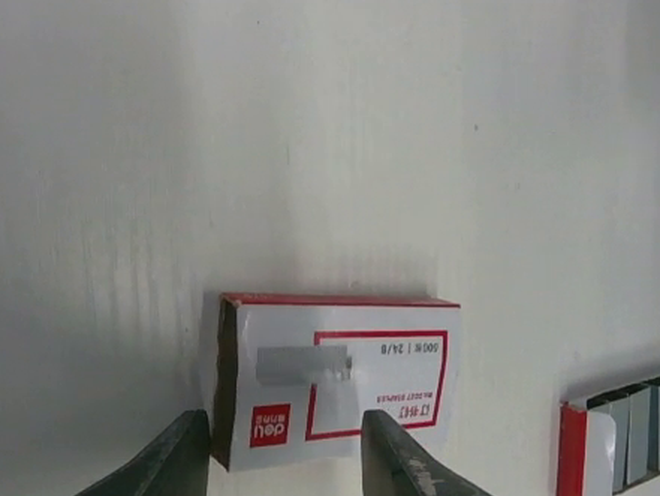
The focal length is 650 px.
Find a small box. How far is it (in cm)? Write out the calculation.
Location: (315, 360)
Edges: (329, 297), (329, 456)
Apparent size = 456 - 297 = 159 px
Real size ≈ 3.9 cm
Distance from the camera = focal length * real size / apparent size = 650 * 3.9 / 159 = 15.9 cm
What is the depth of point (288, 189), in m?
0.154
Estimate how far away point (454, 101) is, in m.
0.177
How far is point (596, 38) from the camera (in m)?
0.203
